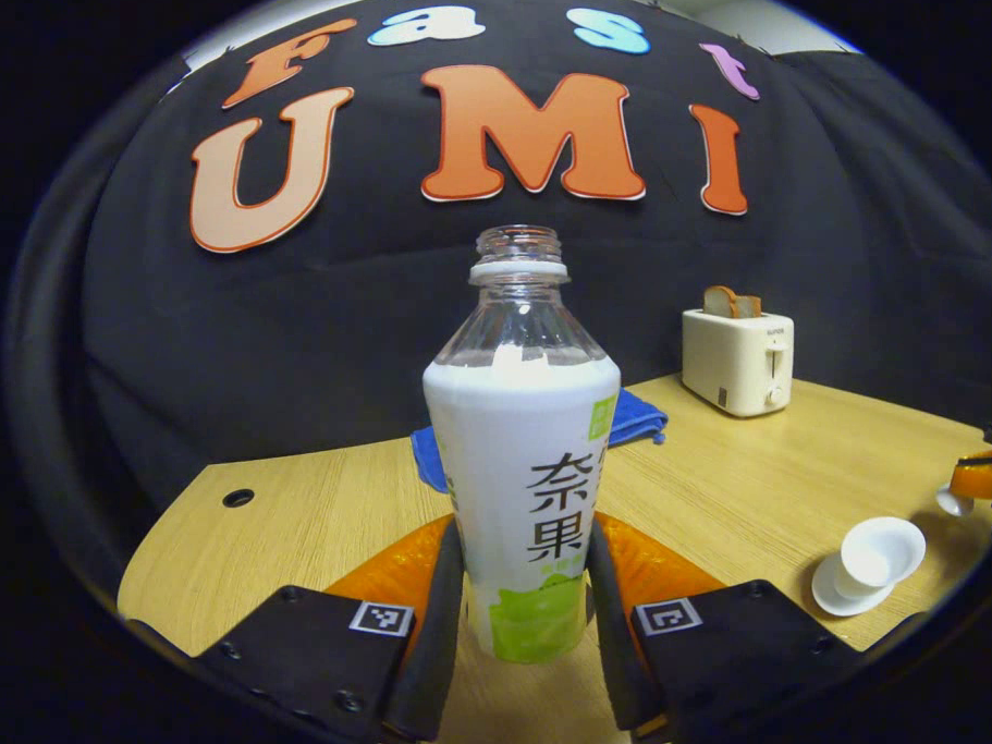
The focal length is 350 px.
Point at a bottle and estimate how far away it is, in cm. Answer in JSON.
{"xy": [523, 378], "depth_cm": 7.9}
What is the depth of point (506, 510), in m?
0.09
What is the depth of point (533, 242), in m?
0.10
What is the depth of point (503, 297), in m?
0.10
